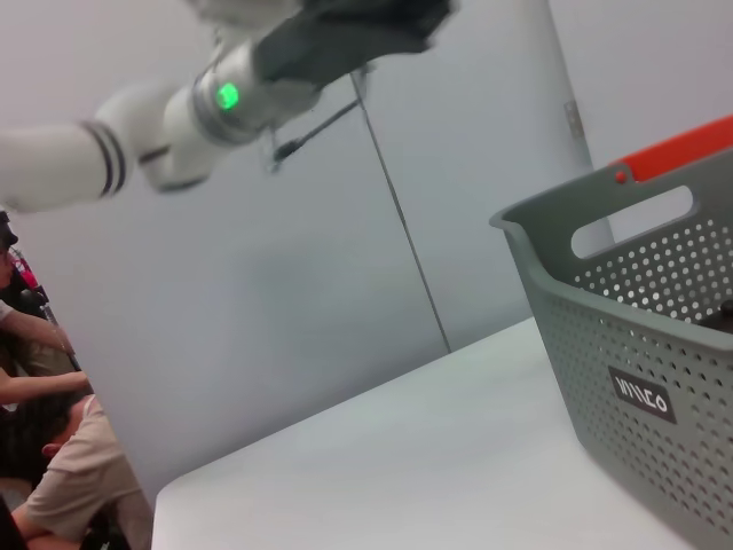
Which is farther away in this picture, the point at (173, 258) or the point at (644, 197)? the point at (173, 258)
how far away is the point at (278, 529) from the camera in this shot 60.0cm
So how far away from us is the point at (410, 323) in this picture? 87.0cm
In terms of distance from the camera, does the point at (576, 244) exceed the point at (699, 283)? yep
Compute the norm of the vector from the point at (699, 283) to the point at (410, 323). 36.9cm
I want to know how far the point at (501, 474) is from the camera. 56.1cm
